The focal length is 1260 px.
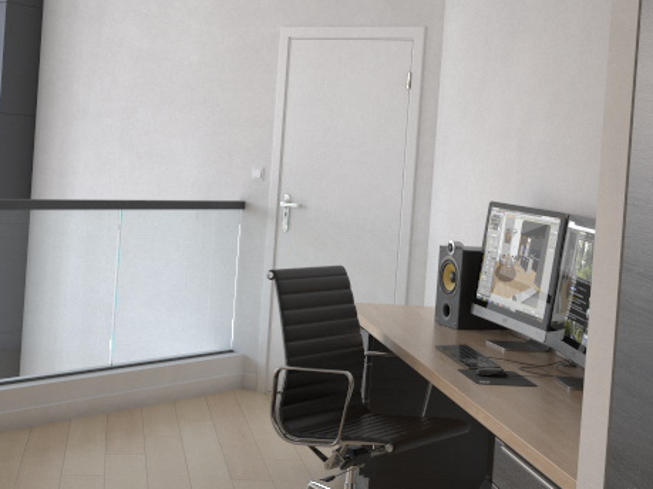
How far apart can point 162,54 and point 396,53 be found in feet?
5.67

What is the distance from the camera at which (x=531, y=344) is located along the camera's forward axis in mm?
4868

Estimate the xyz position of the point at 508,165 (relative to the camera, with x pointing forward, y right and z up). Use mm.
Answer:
(5425, 781, 341)

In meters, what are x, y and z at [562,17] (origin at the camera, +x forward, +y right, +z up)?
(4.85, 0.91, 0.88)

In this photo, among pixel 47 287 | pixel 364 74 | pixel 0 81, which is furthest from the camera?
pixel 0 81

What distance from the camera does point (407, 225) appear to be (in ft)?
22.3

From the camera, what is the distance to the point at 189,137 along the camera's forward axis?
7696 mm

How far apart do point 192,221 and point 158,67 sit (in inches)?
49.0

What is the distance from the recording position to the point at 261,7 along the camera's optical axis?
735 cm

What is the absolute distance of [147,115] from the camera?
7901 mm

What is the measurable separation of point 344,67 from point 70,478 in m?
2.85

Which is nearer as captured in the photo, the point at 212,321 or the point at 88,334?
the point at 88,334

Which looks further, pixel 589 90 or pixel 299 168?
pixel 299 168

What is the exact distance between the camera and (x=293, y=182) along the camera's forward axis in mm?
7239

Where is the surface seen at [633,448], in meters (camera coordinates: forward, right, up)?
(2.59, 0.62, -0.41)

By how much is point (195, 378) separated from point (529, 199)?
8.91ft

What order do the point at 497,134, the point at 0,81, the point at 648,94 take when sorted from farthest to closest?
the point at 0,81, the point at 497,134, the point at 648,94

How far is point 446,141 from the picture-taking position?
6.48 meters

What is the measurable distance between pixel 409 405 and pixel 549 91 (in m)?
1.41

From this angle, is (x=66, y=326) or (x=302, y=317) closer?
(x=302, y=317)

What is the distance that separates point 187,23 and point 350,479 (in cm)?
382

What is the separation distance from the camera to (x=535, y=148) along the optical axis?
509cm

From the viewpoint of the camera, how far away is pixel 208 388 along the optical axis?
23.7 ft
